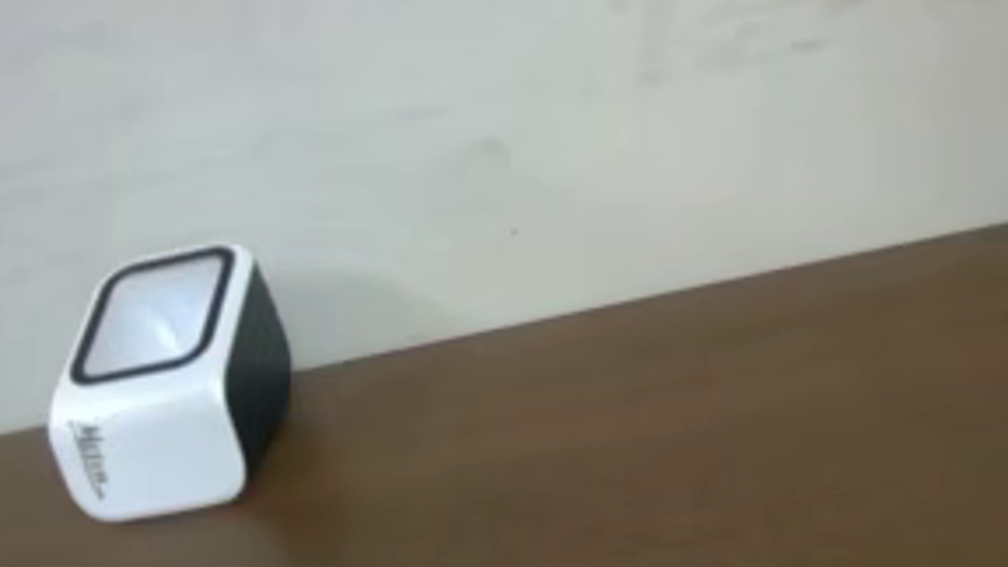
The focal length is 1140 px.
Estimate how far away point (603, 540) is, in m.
0.434
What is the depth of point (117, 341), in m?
0.548
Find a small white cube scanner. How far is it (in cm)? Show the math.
Pixel: (169, 407)
Endpoints: (54, 406), (288, 360)
Apparent size = sqrt((288 - 54)**2 + (406 - 360)**2) = 238 px
Physical size ~ 11.5 cm
Distance from the camera = focal length * physical size / apparent size = 1140 * 11.5 / 238 = 55.1 cm
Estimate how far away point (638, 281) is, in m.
0.624
